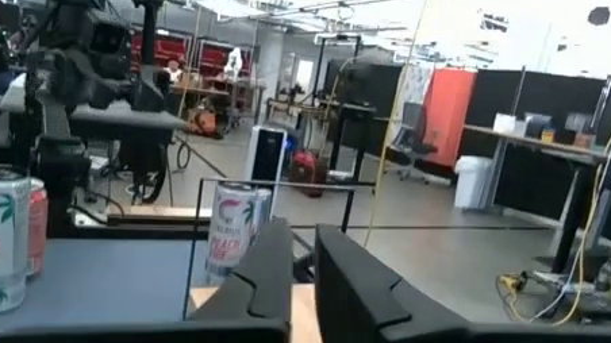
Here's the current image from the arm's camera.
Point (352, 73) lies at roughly 489 cm from the camera.
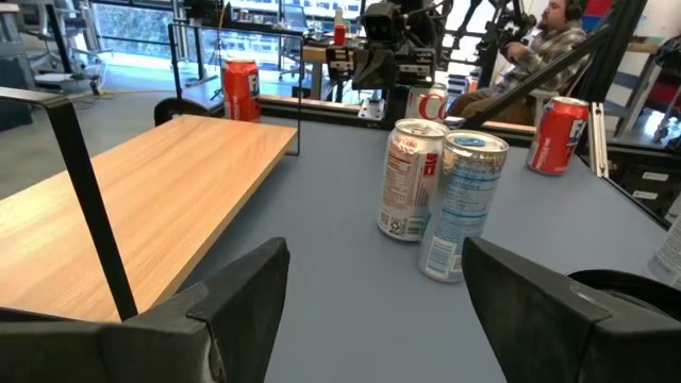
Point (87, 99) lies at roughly 331 cm from the camera.
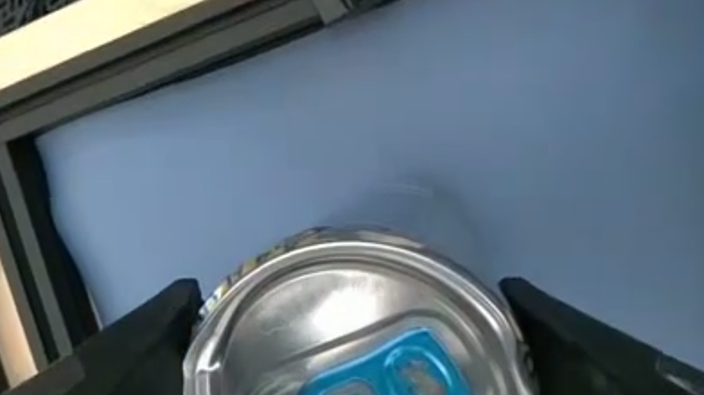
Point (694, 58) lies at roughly 19 cm from the camera.
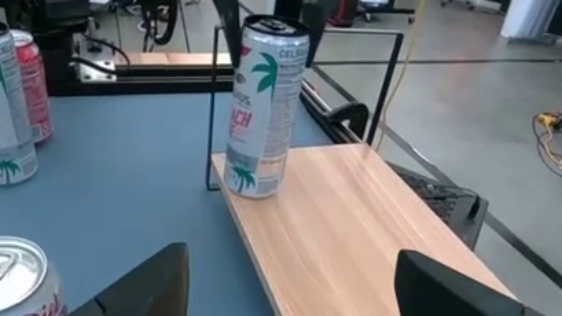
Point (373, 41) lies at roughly 416 cm from the camera.
